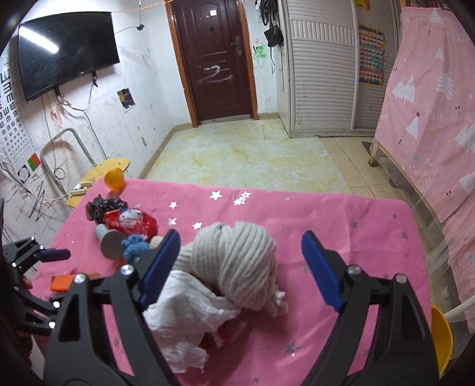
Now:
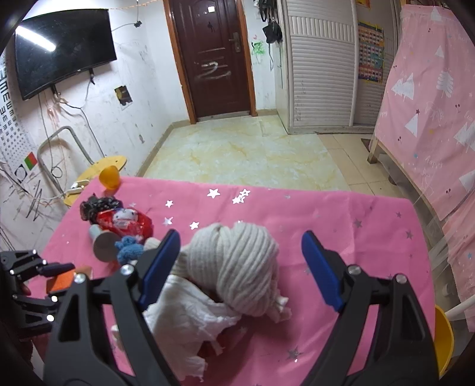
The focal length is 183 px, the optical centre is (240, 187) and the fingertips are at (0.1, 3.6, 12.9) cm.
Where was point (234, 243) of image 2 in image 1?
[235, 240]
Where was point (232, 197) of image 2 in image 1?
[233, 199]
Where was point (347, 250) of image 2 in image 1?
[343, 249]
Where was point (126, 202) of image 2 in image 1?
[130, 203]
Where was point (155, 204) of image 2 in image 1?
[159, 205]
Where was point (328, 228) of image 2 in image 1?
[325, 228]
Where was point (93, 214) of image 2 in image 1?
[99, 214]
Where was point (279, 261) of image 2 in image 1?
[277, 258]
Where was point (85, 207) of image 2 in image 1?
[90, 207]
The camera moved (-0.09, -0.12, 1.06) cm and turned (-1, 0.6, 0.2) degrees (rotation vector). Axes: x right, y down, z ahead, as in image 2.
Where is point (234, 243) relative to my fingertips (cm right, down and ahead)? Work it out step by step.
In image 1: (235, 240)
Lens distortion: small
With the camera's turn undone = (235, 240) rotated by (1, -0.6, -0.2) degrees = (233, 237)
Shift in y = 237 - 243 = -6 px, too small to triangulate
Estimated depth ≈ 10.7 cm
Right of the camera = (x - centre x) × depth / focal length = (234 - 240) × 10.7 / 183 = -0.4 cm
Down from the camera = (y - centre y) × depth / focal length = (243 - 187) × 10.7 / 183 = 3.3 cm
Offset = (right, down, depth) - fingertips = (-0.4, 3.3, 10.7) - (0.1, 3.6, 12.9) = (-0.5, -0.3, -2.2) cm
Between the fingers? yes
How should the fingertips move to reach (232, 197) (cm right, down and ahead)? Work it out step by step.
In image 1: (233, 199)
Lens distortion: small
With the camera's turn undone = (233, 199) rotated by (1, -0.6, -0.2) degrees = (231, 196)
Shift in x = 231 - 232 = -1 px, too small to triangulate
Estimated depth ≈ 22.3 cm
Right of the camera = (x - centre x) × depth / focal length = (232 - 240) × 22.3 / 183 = -1.0 cm
Down from the camera = (y - centre y) × depth / focal length = (197 - 187) × 22.3 / 183 = 1.2 cm
Offset = (right, down, depth) - fingertips = (-1.0, 1.2, 22.3) - (0.1, 3.6, 12.9) = (-1.1, -2.4, 9.4) cm
Between the fingers? no
